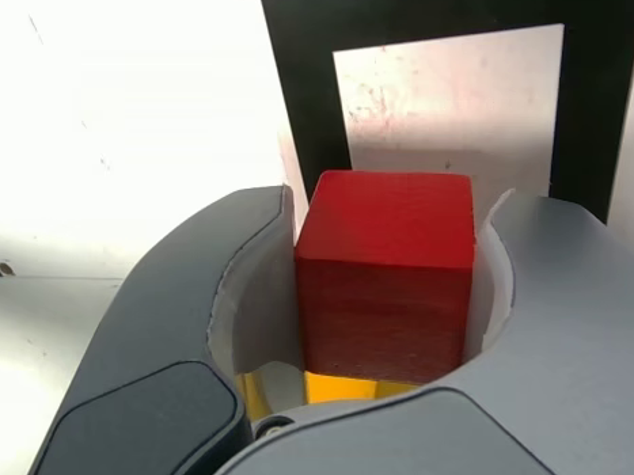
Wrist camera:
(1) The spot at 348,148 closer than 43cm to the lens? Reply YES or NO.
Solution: YES.
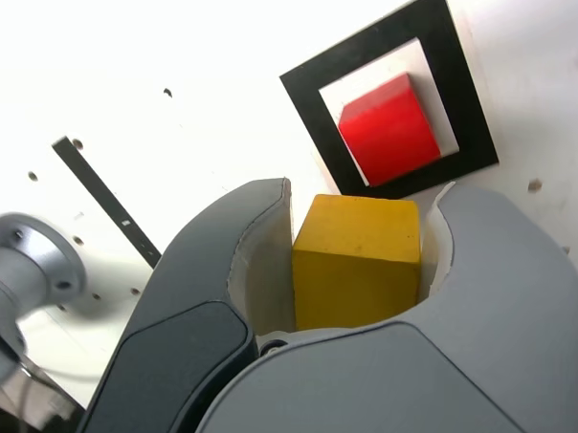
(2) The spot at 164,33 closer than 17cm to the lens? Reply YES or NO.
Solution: NO.
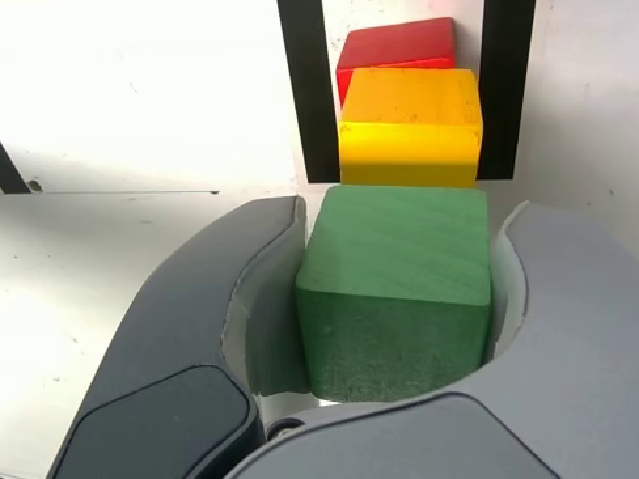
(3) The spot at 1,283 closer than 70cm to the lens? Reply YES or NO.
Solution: YES.
